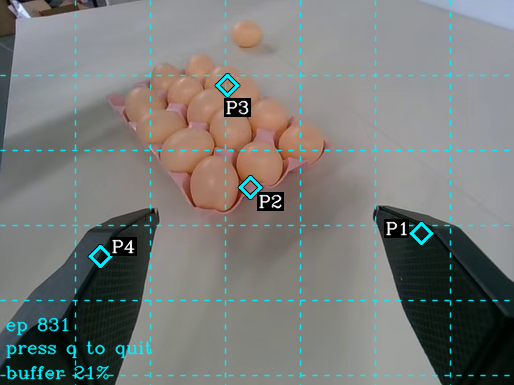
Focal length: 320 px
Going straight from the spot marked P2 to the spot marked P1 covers 18.7 cm.
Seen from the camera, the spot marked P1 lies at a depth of 7.7 cm.
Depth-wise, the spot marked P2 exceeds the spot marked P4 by 19.2 cm.
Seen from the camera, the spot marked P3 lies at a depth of 34.6 cm.
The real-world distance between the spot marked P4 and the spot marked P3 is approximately 30.9 cm.
